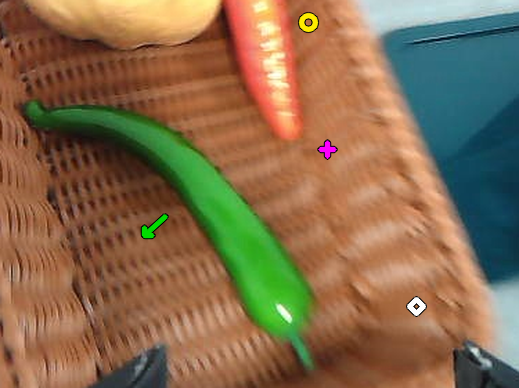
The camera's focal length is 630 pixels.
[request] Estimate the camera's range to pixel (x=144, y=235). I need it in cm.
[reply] 30.8 cm.
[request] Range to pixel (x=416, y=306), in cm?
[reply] 28.4 cm.
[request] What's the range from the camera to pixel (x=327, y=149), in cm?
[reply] 32.3 cm.
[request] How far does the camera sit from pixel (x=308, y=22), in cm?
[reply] 32.7 cm.
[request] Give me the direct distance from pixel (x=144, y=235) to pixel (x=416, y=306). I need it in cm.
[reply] 13.4 cm.
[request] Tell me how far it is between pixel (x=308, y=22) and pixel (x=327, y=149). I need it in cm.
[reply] 6.5 cm.
